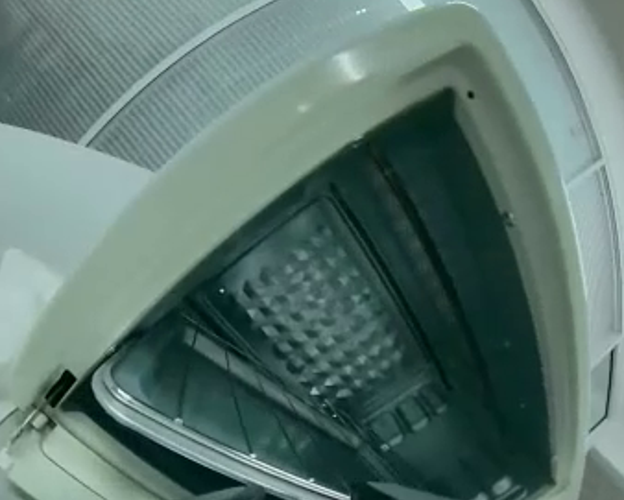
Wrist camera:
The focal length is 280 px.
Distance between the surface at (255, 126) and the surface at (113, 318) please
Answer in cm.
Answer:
Roughly 7.7cm in a straight line.
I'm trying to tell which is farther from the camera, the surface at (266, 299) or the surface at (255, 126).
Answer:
My answer is the surface at (266, 299).
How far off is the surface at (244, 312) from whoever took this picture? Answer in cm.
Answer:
The depth is 32.8cm.
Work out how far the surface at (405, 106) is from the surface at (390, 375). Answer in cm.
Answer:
I'd say 36.2cm.
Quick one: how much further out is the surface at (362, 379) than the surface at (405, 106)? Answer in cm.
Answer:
Approximately 26.8cm.
